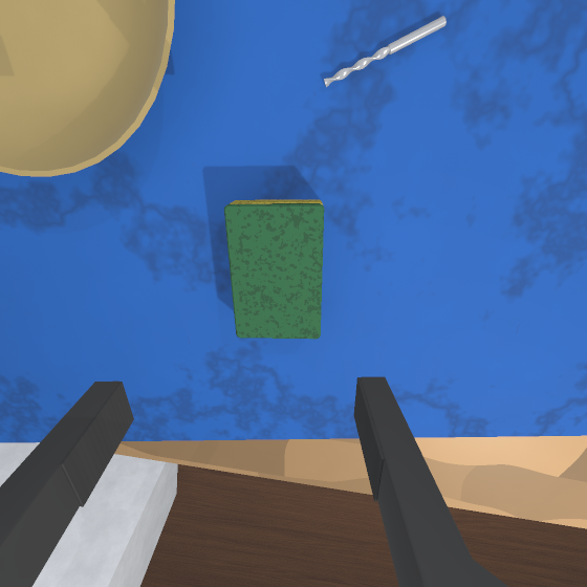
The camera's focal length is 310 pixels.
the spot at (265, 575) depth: 155.5 cm
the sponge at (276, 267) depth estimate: 19.6 cm
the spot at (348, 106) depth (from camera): 18.2 cm
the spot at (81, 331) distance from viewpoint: 25.3 cm
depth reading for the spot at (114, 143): 16.3 cm
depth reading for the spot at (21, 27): 17.0 cm
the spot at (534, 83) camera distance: 17.4 cm
